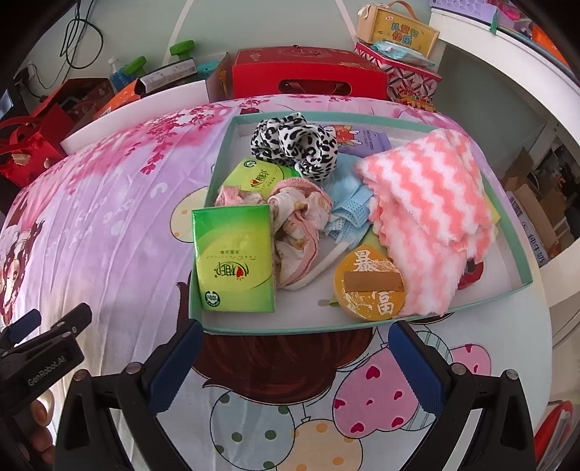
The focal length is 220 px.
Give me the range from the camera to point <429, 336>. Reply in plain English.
The distance from the camera to point <429, 336> comes out to 13.7cm.
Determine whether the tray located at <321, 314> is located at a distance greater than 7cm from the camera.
Yes.
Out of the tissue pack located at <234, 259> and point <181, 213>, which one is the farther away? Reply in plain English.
Between point <181, 213> and the tissue pack located at <234, 259>, the one that lies farther from the camera is point <181, 213>.
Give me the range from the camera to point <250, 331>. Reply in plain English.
Looking through the camera, point <250, 331> is about 12.2cm away.
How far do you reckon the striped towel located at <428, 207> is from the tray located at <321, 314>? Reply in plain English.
The vector from the striped towel located at <428, 207> to the tray located at <321, 314> has a length of 10.0cm.
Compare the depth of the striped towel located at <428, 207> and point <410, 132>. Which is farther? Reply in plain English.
Given the striped towel located at <428, 207> and point <410, 132>, the farther one from the lens is point <410, 132>.
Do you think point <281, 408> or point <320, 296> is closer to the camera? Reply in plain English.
Between point <281, 408> and point <320, 296>, the one closer to the camera is point <281, 408>.
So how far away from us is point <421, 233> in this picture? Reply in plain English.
From the lens, point <421, 233> is about 14.1cm away.
